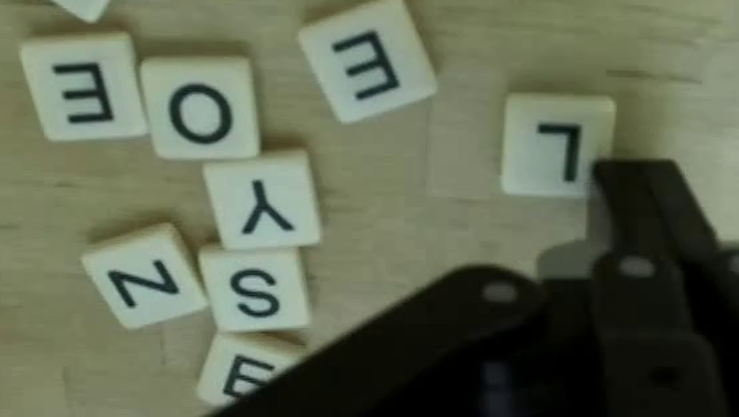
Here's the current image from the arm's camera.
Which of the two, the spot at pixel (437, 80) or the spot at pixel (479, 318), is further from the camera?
spot at pixel (437, 80)

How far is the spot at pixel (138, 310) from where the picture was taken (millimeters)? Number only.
193

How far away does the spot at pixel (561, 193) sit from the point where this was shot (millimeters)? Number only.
175

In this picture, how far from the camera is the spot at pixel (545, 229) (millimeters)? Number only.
179

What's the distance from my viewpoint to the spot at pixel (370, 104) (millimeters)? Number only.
165

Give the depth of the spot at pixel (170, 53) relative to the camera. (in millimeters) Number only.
168

